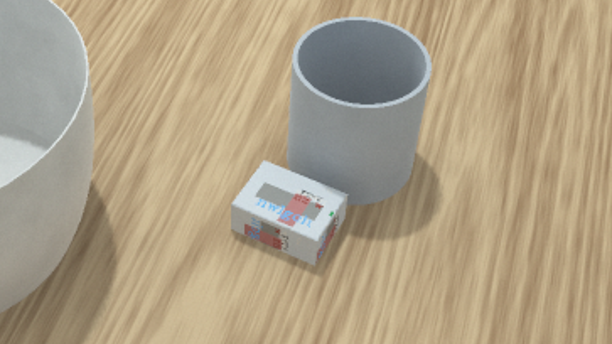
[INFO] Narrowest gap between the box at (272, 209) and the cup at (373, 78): 10 mm
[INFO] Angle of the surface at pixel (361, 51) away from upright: 0°
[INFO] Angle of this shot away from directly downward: 43°
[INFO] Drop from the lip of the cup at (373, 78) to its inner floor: 97 mm
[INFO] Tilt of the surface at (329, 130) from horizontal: 90°
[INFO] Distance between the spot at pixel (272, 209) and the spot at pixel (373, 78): 148 mm
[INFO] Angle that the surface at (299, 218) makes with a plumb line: 90°
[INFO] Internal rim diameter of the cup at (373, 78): 93 mm
